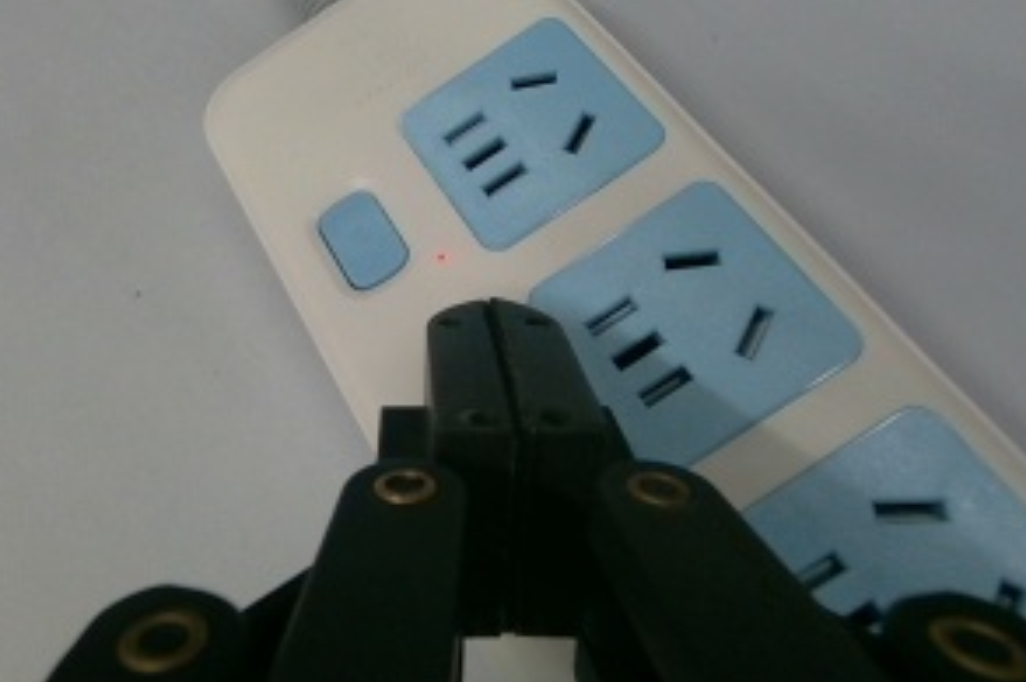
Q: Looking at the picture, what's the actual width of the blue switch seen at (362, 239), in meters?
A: Edge to edge, the blue switch seen at (362, 239) spans 0.011 meters.
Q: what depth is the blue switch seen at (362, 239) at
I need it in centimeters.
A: The estimated depth of the blue switch seen at (362, 239) from the camera is 12.8 centimeters.
